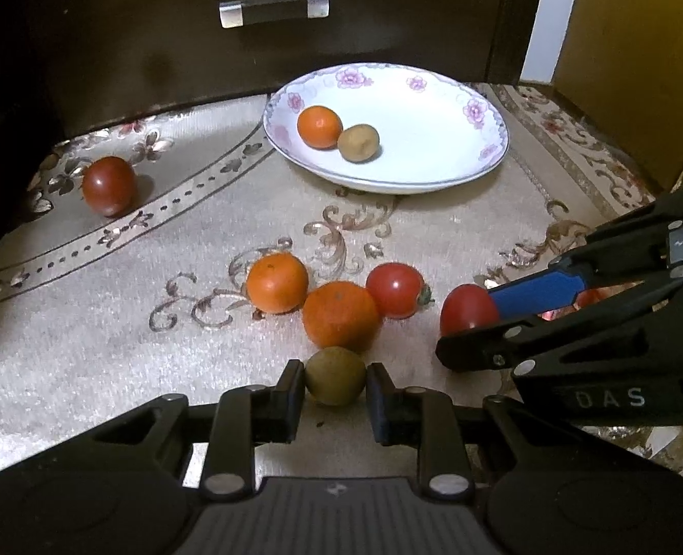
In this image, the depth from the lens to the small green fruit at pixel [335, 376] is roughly 0.15 m.
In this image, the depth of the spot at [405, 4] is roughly 0.28 m.
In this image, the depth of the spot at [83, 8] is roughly 0.20 m.
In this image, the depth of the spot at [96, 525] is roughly 0.04 m.
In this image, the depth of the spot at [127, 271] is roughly 0.21 m.
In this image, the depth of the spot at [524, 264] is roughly 0.21 m.
